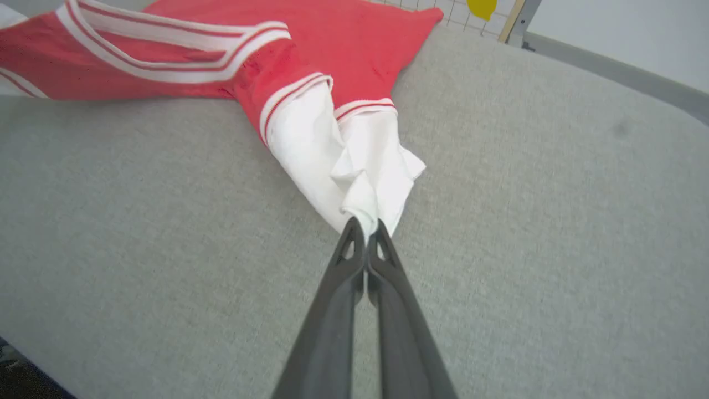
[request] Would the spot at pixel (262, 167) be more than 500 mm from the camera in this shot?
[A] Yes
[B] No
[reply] B
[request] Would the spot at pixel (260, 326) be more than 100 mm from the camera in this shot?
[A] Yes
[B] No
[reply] A
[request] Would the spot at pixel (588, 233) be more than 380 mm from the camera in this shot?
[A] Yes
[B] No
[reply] B
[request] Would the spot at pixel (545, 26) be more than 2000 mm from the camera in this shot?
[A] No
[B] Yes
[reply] A
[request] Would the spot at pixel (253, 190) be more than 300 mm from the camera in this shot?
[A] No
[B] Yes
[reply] A
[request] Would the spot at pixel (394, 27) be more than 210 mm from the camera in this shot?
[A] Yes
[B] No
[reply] A
